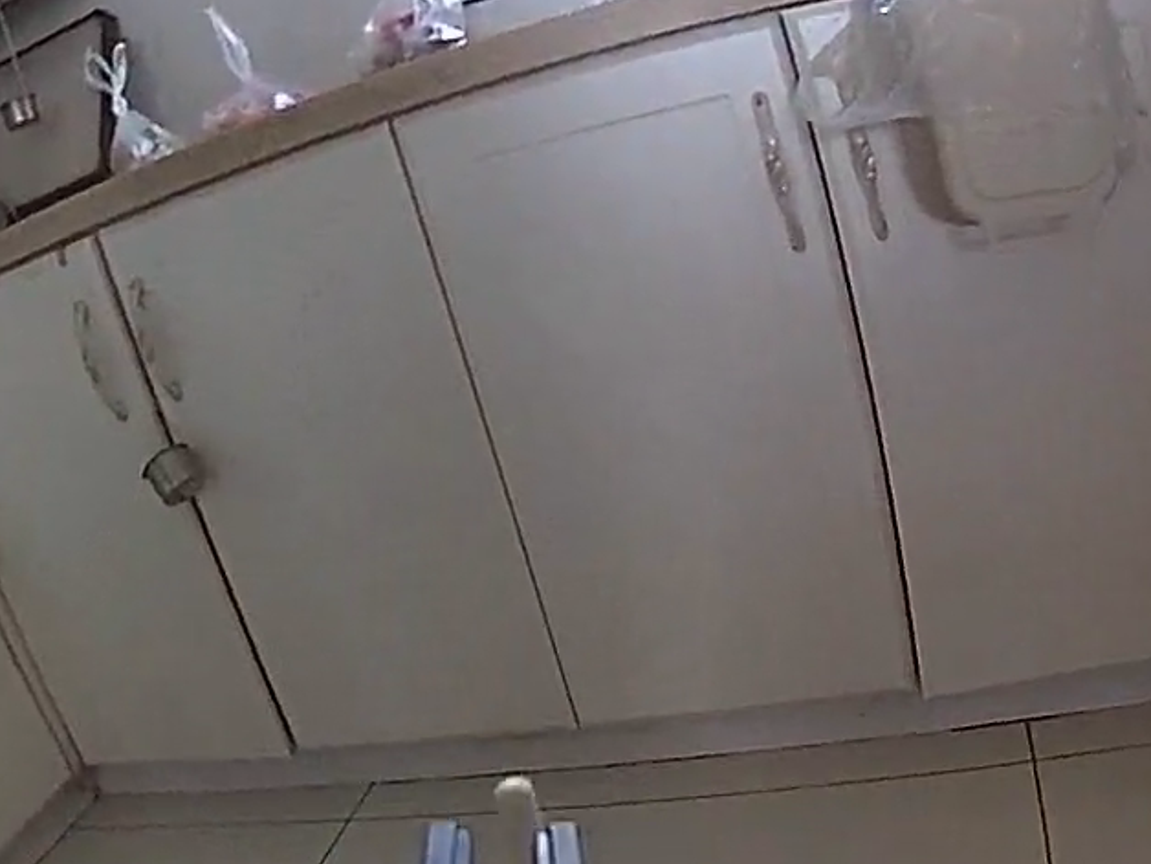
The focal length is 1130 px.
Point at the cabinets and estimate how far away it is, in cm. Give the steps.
Position in the image: (635, 384)
Opposite edges: (494, 441), (861, 346)
Apparent size = √((861 − 494)² + (441 − 346)²) = 379 px
Physical size ≈ 36.4 cm
Depth = focal length × physical size / apparent size = 1130 × 36.4 / 379 = 108.5 cm
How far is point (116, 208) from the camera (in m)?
1.10
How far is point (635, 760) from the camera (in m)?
1.24
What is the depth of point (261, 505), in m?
1.22
